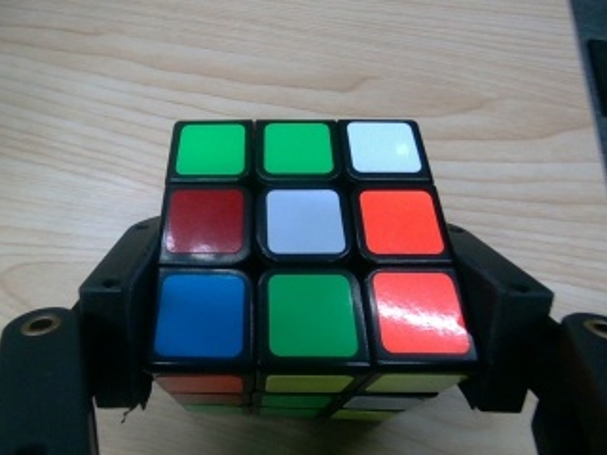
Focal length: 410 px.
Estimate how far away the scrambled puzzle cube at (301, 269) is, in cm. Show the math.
Physical span ≈ 4.9 cm
Endpoints: (160, 269), (454, 269)
Span in the image = 454 − 160 = 294 px
Depth = focal length × physical span ÷ span in the image = 410 × 4.9 ÷ 294 = 6.8 cm
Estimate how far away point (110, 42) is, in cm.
20.2
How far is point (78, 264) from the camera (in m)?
0.138
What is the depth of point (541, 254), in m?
0.137
